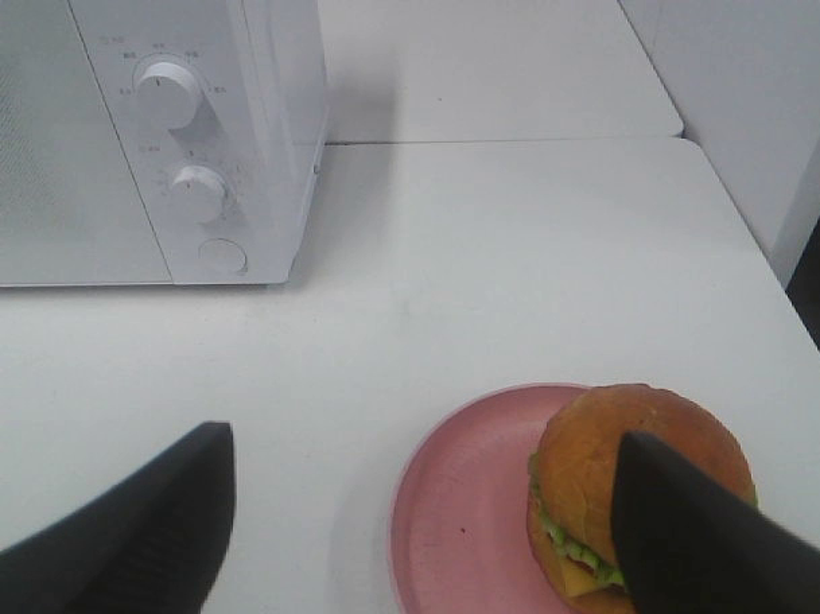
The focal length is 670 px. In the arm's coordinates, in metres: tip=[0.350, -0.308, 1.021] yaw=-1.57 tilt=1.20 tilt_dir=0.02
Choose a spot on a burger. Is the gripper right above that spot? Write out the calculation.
Burger: at (593, 465)
Where the gripper would land: below the image
Offset right in the image ≈ 0.067 m
Offset up in the image ≈ 0.092 m
Image right, in the arm's axes = (cos(yaw), sin(yaw)) = (cos(-1.57), sin(-1.57)) = (0.001, -1.000)
Image up, in the arm's axes = (-sin(yaw), cos(yaw)) = (1.000, 0.001)
Move = offset right · image right + offset up · image up = 0.067 · (0.001, -1.000) + 0.092 · (1.000, 0.001) = (0.092, -0.067) m
Goal = tip + move = (0.350, -0.308) + (0.092, -0.067) = (0.442, -0.375) m
Length of the move = √(0.092² + (-0.067)²) = 0.114 m
Lined up (within 0.02 m)? 0.114 ≥ 0.02, so no
